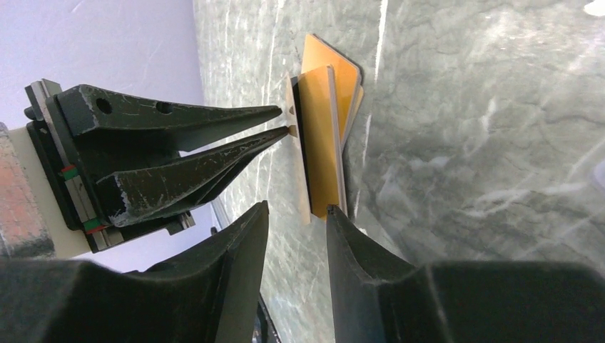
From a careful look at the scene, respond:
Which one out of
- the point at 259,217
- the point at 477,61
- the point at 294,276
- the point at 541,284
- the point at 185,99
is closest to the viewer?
the point at 541,284

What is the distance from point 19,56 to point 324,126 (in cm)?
57.5

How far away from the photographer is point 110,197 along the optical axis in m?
0.130

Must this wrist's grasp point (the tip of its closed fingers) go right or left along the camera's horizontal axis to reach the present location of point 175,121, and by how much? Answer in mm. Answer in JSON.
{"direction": "left", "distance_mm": 65}

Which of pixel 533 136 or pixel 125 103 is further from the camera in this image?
pixel 125 103

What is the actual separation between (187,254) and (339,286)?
4.2 cm

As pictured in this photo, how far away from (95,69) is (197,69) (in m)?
0.168

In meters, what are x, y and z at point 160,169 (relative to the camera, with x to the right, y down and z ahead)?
(-0.073, 0.000, 0.151)

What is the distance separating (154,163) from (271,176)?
0.120 meters

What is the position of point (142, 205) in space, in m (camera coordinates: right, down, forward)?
(-0.073, 0.016, 0.136)

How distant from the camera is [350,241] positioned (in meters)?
0.094

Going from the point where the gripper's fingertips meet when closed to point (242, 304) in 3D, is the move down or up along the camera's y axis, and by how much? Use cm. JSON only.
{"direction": "down", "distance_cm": 2.0}

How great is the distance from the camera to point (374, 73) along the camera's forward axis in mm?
130

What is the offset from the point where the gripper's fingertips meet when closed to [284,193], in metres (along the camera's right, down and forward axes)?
(-0.014, 0.001, 0.114)

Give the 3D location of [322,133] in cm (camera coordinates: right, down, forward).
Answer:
(0.8, -1.9, 16.7)

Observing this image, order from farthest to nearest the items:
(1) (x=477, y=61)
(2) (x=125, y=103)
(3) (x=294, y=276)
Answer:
(3) (x=294, y=276)
(2) (x=125, y=103)
(1) (x=477, y=61)

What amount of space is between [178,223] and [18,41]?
0.498m

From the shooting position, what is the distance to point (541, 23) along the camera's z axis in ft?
0.239

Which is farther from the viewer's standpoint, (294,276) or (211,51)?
(211,51)

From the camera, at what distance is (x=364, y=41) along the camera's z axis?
133 millimetres

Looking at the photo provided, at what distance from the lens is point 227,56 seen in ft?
1.191

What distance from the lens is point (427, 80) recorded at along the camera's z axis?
106 mm

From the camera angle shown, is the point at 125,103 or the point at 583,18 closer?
the point at 583,18

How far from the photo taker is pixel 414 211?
124 millimetres

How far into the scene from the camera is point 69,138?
0.130 m

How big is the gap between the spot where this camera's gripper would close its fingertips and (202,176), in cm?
5.9

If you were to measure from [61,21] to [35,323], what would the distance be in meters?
0.628
